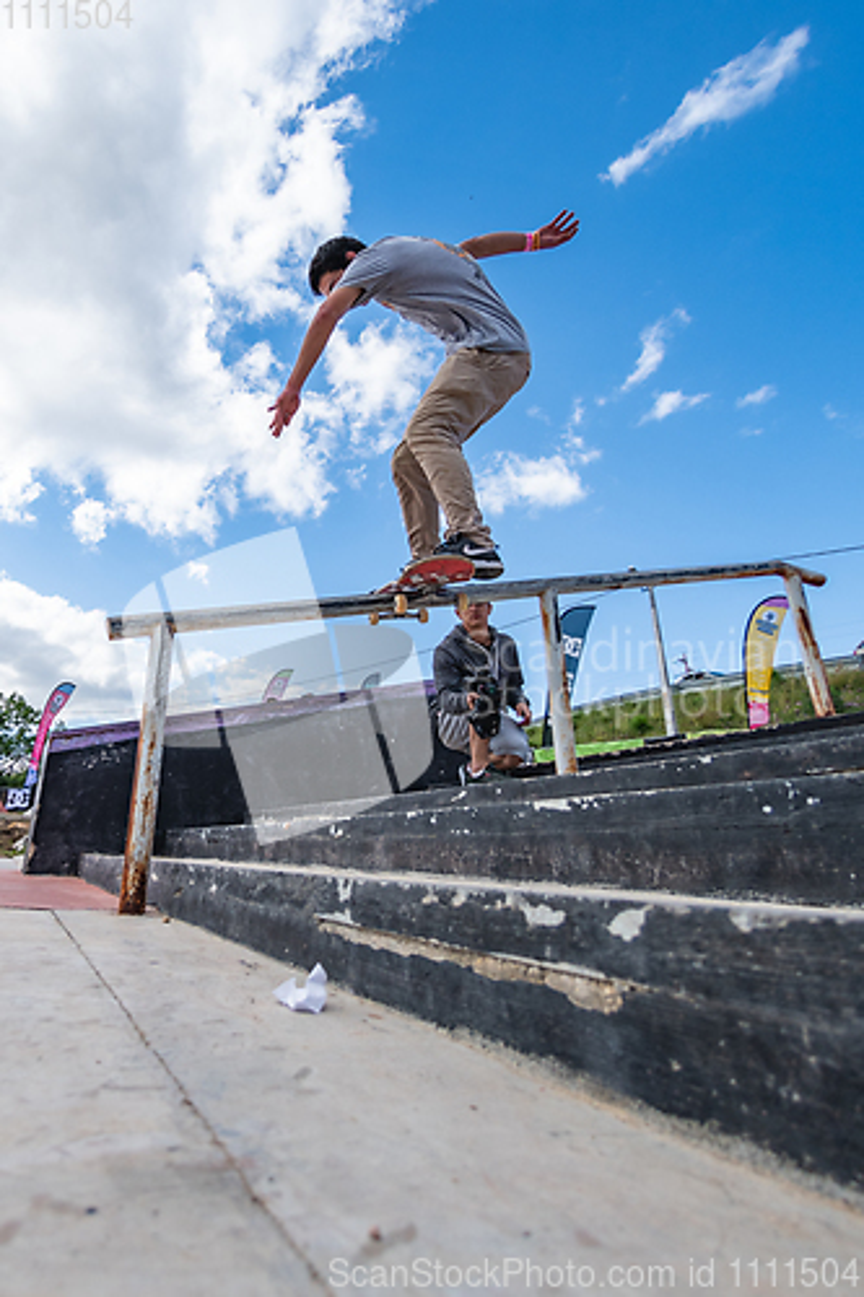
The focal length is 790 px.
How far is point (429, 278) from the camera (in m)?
3.205
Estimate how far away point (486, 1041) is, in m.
1.554
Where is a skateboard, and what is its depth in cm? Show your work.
Location: (424, 584)
Edge pixels: (369, 616), (468, 559)
Apparent size = sqrt((468 - 369)^2 + (616 - 559)^2) = 114 px
Physical size: about 45.2 cm
Depth = focal length * physical size / apparent size = 790 * 45.2 / 114 = 313.2 cm
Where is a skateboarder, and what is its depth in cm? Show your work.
Location: (457, 380)
Edge pixels: (421, 239), (478, 577)
Apparent size = sqrt((478 - 421)^2 + (577 - 239)^2) = 343 px
Physical size: about 139.8 cm
Depth = focal length * physical size / apparent size = 790 * 139.8 / 343 = 322.0 cm
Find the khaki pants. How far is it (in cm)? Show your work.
Location: (444, 442)
Edge pixels: (413, 556), (483, 351)
Apparent size = sqrt((483 - 413)^2 + (556 - 351)^2) = 217 px
Physical size: about 87.7 cm
Depth = focal length * physical size / apparent size = 790 * 87.7 / 217 = 319.3 cm
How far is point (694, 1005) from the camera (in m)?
1.302
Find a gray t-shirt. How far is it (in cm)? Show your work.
Location: (437, 294)
Edge pixels: (359, 252), (528, 341)
Apparent size = sqrt((528 - 359)^2 + (341 - 252)^2) = 191 px
Physical size: about 78.1 cm
Depth = focal length * physical size / apparent size = 790 * 78.1 / 191 = 323.0 cm
